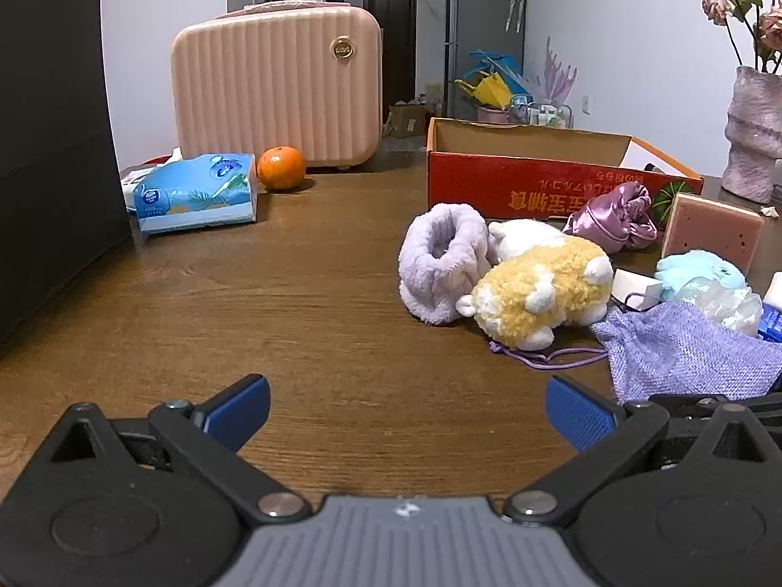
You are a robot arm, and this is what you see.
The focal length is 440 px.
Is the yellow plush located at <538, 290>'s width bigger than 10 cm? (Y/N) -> N
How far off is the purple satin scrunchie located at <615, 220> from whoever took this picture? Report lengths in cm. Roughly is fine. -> about 36 cm
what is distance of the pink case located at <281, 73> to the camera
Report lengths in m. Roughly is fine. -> about 0.53 m
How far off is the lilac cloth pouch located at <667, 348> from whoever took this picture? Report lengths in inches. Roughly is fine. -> about 8 in
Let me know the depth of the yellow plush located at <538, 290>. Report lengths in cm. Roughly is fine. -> about 25 cm
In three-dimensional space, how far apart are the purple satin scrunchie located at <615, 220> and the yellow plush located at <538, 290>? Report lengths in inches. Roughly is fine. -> about 6 in
